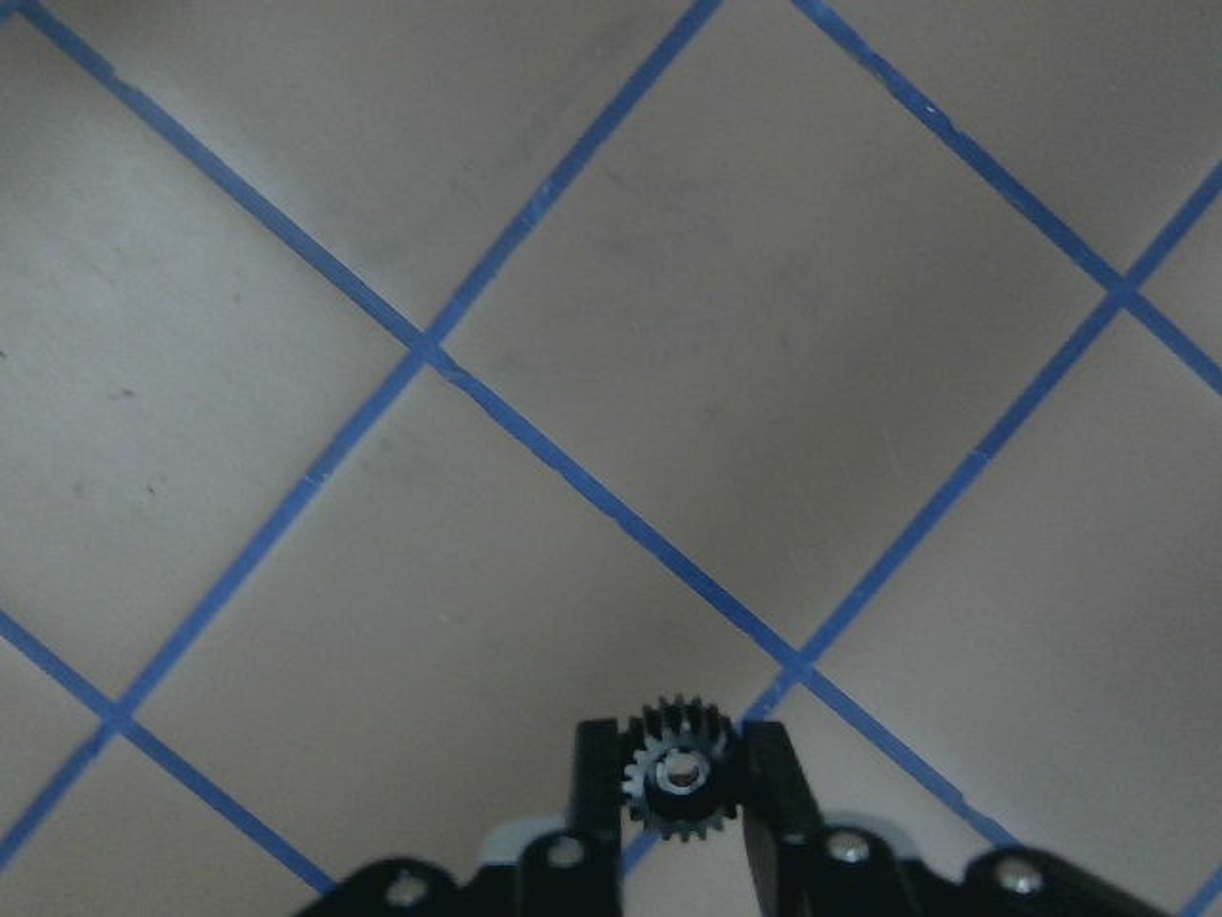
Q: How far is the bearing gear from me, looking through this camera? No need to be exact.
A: Around 15 cm.
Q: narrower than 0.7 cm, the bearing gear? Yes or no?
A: No.
